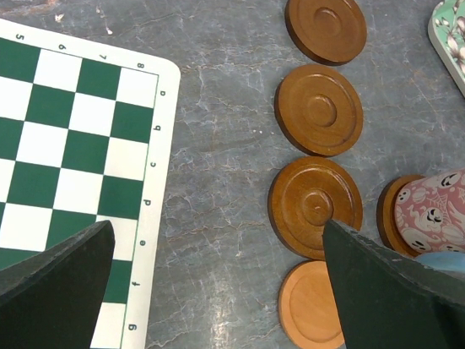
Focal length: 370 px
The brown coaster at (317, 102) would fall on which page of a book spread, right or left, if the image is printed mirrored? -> Left.
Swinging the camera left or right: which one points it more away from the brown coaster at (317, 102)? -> Left.
